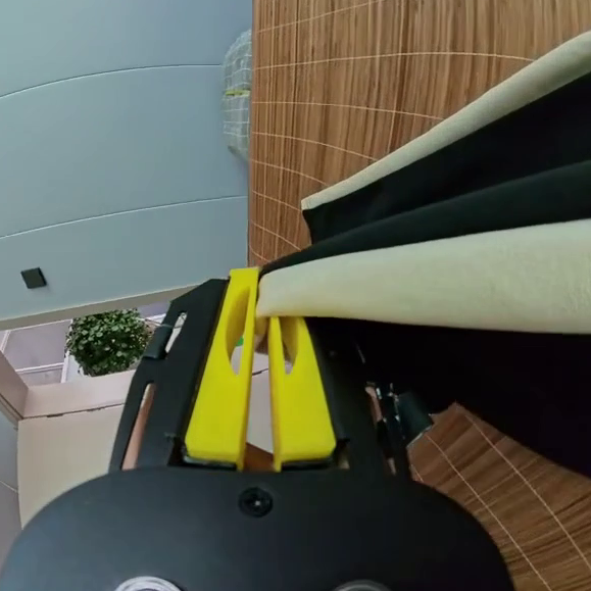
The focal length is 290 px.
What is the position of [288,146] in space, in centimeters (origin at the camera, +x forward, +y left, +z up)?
(46.2, 0.7, 25.9)

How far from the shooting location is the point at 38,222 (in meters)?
0.88

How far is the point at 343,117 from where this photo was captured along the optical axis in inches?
13.54

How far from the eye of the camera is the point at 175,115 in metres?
0.94

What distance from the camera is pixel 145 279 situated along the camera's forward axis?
130.2 centimetres

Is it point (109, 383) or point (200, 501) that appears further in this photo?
point (109, 383)

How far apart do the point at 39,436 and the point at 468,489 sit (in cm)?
239.2

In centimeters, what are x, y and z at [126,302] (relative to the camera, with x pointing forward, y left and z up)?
(131.4, 86.7, -4.7)

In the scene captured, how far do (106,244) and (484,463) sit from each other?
142.4 centimetres

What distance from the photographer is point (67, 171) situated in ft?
2.77

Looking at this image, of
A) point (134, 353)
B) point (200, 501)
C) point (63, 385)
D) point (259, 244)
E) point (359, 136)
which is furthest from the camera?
point (134, 353)

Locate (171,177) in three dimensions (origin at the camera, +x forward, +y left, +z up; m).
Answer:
(1.088, 0.522, 0.507)

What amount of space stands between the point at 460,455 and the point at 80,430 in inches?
88.04

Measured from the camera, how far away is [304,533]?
4.3 centimetres

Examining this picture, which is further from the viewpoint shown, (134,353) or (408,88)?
(134,353)

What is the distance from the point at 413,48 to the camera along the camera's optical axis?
0.711ft

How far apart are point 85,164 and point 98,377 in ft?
5.92

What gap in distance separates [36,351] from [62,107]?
3203 millimetres

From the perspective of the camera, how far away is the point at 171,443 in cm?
5.9

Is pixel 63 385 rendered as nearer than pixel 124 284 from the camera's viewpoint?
No

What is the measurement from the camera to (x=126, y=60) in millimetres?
712

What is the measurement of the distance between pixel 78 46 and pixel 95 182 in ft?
1.84

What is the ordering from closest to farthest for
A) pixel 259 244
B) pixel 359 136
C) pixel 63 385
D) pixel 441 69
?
pixel 441 69 → pixel 359 136 → pixel 259 244 → pixel 63 385
